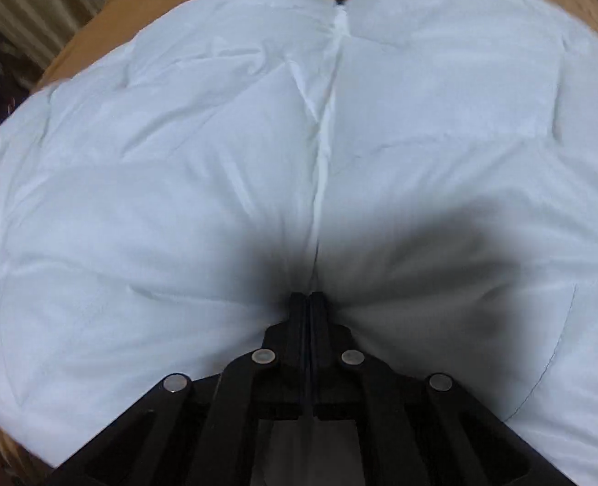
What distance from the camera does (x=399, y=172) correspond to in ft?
0.378

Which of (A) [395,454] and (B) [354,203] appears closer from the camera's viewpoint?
(A) [395,454]

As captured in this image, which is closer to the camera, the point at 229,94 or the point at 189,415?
the point at 189,415

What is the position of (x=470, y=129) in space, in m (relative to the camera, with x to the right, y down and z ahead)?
(0.080, -0.052, 0.107)

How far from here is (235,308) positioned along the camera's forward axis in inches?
4.74

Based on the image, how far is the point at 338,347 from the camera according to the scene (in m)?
0.081

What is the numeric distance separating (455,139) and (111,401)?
212 millimetres

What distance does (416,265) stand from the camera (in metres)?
0.104

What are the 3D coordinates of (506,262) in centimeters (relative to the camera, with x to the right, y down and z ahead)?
(7.9, 0.8, 8.7)

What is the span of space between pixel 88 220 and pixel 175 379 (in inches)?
4.98

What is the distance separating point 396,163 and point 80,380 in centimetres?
20.1

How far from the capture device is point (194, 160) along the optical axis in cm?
13.9

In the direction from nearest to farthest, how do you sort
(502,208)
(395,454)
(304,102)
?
(395,454), (502,208), (304,102)

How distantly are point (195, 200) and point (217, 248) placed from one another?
27 millimetres

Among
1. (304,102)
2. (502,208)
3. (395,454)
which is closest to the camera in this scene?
(395,454)

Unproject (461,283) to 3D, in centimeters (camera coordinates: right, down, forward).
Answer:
(6.2, 1.6, 9.5)

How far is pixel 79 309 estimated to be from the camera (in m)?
0.124

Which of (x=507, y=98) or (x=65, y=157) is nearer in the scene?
(x=507, y=98)

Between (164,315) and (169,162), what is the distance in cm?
8.2

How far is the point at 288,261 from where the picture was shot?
12.3cm

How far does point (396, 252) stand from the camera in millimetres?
109

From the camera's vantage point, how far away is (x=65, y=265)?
135 mm

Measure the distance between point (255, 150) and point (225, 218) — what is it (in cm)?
3.8
